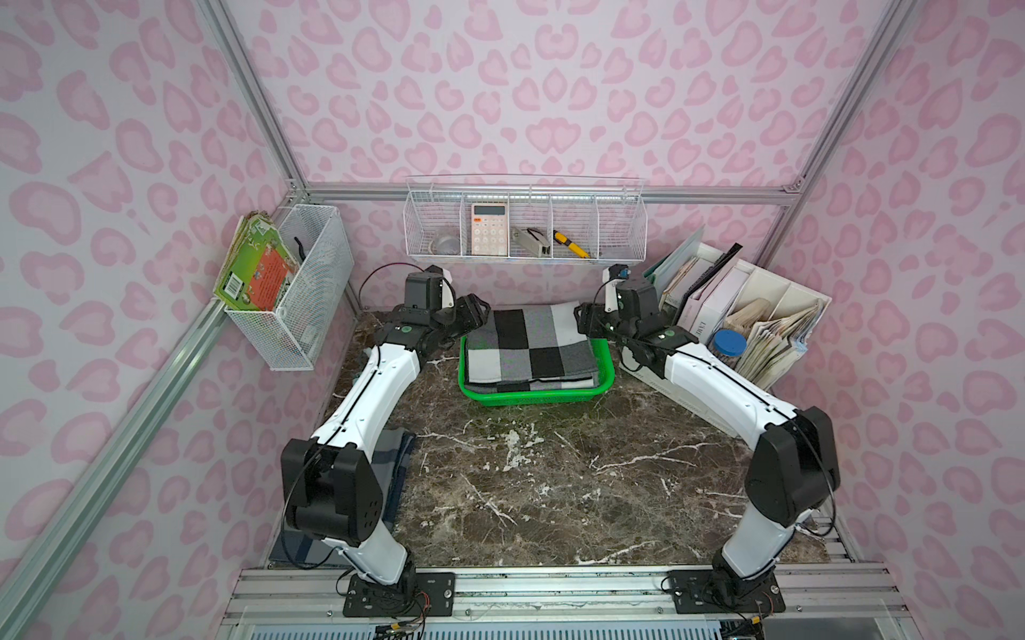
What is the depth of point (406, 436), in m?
0.933
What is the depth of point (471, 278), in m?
1.195
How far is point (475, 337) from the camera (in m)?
0.988
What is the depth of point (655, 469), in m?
0.908
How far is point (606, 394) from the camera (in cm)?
103.2
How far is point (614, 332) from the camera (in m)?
0.753
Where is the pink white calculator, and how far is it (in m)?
(485, 240), 0.970 m
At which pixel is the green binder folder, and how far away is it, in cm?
(660, 273), 86.0 cm
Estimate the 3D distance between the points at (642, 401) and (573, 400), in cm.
18.0
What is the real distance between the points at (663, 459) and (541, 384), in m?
0.330
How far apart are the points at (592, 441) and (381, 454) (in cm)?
48.5
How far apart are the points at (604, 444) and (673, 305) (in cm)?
36.3
